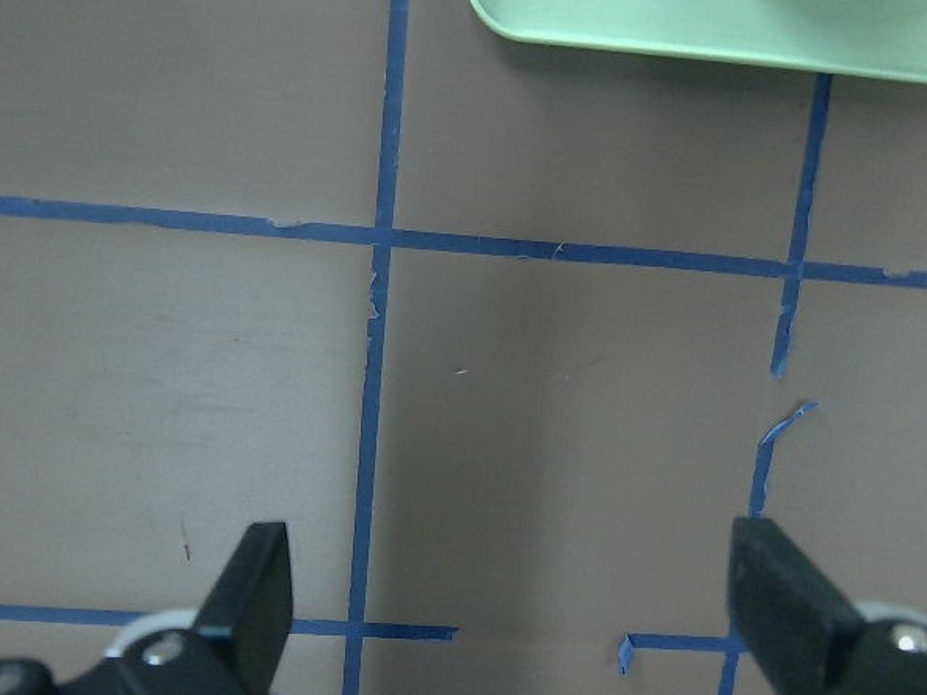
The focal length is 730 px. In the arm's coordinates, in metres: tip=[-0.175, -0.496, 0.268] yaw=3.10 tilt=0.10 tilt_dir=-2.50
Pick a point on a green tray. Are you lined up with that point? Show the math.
Green tray: at (855, 32)
Where the gripper would land: (448, 364)
Offset right in the picture ≈ 0.229 m
Offset up in the picture ≈ 0.183 m
Picture right, in the arm's axes = (cos(yaw), sin(yaw)) = (cos(3.10), sin(3.10)) = (-0.999, 0.042)
Picture up, in the arm's axes = (-sin(yaw), cos(yaw)) = (-0.042, -0.999)
Move = offset right · picture right + offset up · picture up = 0.229 · (-0.999, 0.042) + 0.183 · (-0.042, -0.999) = (-0.236, -0.173) m
Target = tip + move = (-0.175, -0.496) + (-0.236, -0.173) = (-0.411, -0.669) m
Length of the move = √((-0.236)² + (-0.173)²) = 0.293 m
Lined up (within 0.02 m)? 0.293 ≥ 0.02, so no
